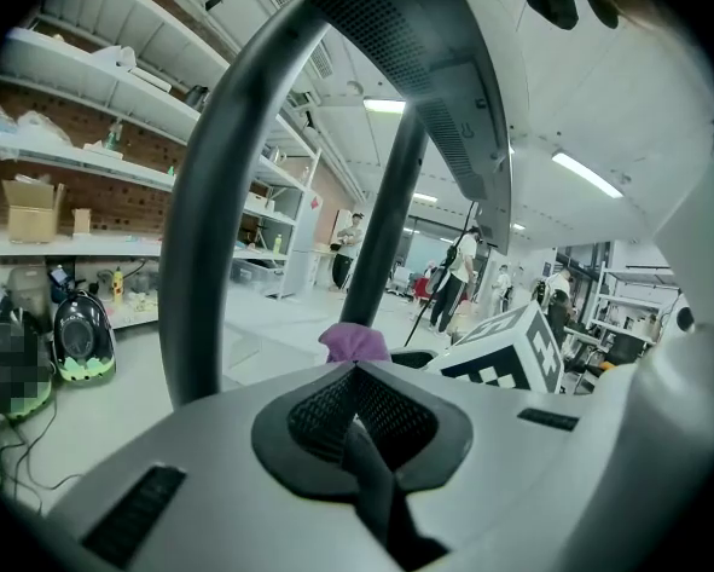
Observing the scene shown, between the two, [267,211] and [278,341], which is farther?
[267,211]

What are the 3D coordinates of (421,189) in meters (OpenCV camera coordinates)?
(1.669, -2.475, 4.203)

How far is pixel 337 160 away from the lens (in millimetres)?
3194

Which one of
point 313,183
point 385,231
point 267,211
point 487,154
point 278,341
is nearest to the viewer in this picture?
point 487,154

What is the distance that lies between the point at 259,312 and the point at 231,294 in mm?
423

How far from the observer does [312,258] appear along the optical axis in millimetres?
3028

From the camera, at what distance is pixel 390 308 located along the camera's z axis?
3598 mm

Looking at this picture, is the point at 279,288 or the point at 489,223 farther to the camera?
the point at 279,288

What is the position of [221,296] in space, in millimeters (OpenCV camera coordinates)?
(-95, 9, 111)

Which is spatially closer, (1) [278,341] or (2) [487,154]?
(2) [487,154]

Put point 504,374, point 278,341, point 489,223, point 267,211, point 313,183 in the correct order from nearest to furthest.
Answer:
point 504,374 < point 489,223 < point 278,341 < point 267,211 < point 313,183

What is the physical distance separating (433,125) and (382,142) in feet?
11.594

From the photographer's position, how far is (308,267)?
9.980ft

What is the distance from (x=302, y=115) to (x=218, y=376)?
3.077 m

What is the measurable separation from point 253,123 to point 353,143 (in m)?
3.851

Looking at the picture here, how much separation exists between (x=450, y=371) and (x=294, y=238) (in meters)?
2.309

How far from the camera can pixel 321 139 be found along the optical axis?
8.131ft

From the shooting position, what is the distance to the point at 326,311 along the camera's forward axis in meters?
2.518

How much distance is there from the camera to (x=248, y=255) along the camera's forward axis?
1523mm

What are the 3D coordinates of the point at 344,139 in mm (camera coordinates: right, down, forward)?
(-215, -2739, 2818)

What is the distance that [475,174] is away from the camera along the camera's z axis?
7.79 inches

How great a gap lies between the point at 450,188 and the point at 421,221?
57.86 inches

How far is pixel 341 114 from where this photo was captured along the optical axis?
2093 mm
